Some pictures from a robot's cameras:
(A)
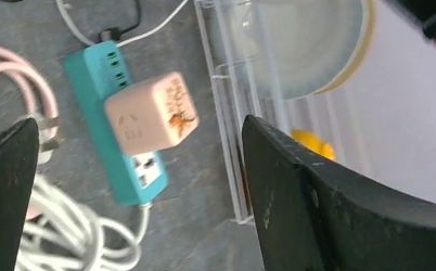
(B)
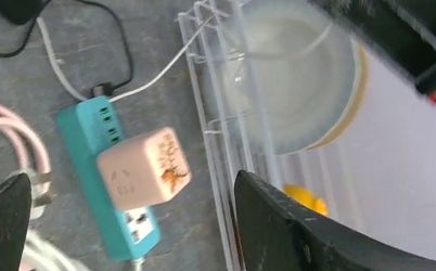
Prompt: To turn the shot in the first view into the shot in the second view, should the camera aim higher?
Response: Yes.

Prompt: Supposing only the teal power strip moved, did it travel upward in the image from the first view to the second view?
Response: No.

